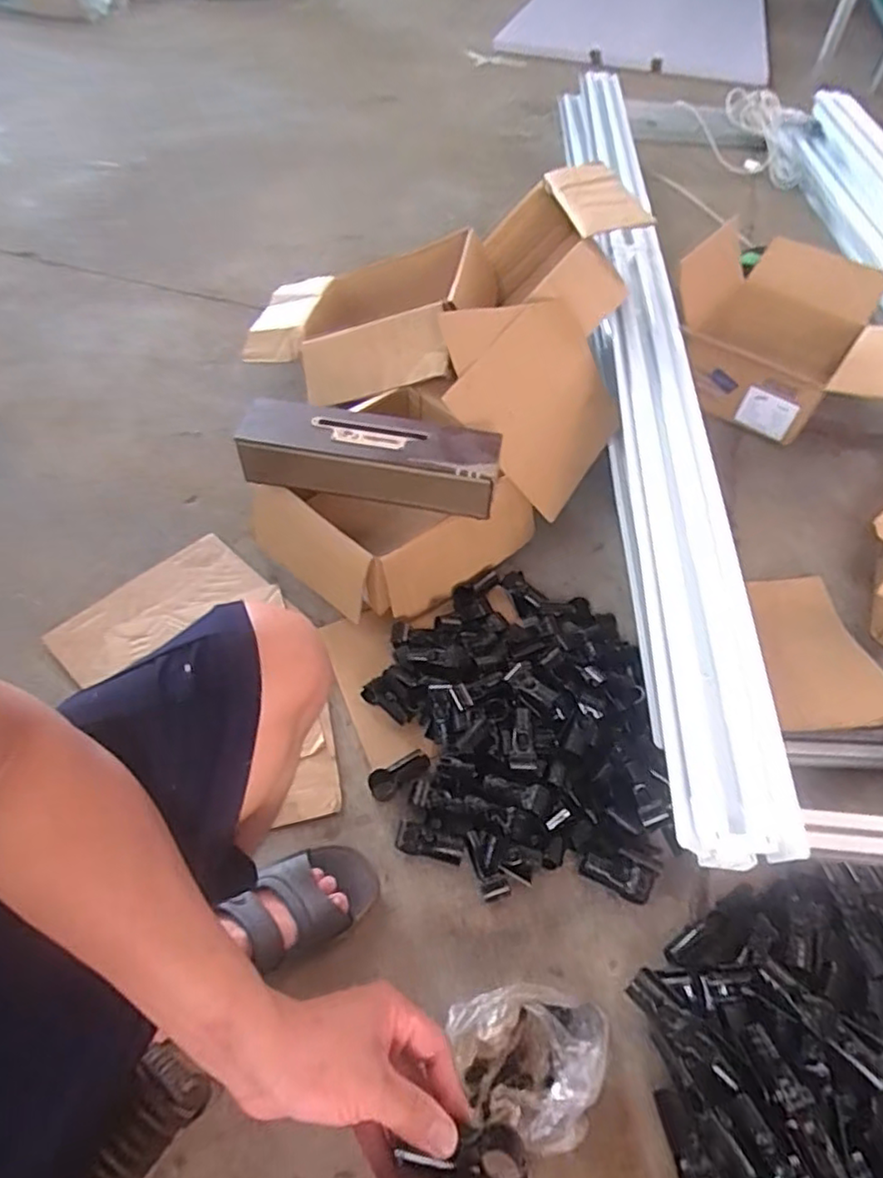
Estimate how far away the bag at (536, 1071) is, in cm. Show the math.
Endpoints: (529, 984), (529, 1156)
Real size ~ 17.1 cm
Apparent size = 1156 - 984 = 172 px
Focal length ~ 640 px
Depth = focal length * real size / apparent size = 640 * 17.1 / 172 = 63.6 cm
